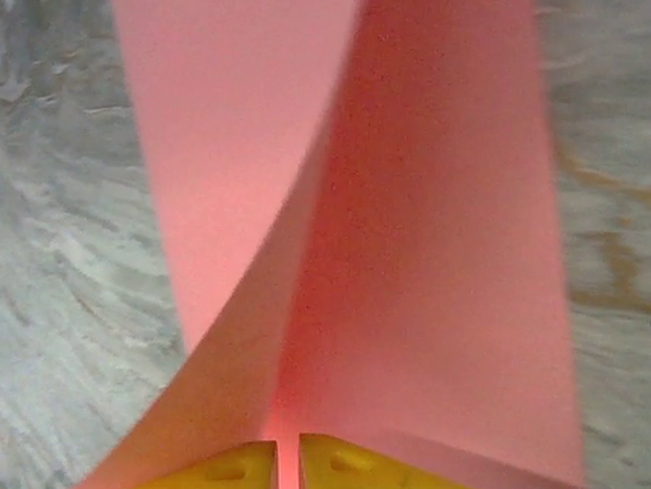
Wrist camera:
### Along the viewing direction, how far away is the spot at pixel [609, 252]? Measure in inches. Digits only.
3.0

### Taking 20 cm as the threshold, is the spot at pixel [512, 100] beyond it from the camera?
No.

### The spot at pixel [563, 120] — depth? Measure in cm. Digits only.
7.6

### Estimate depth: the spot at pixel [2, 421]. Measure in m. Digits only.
0.405

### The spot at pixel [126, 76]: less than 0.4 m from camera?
Yes.

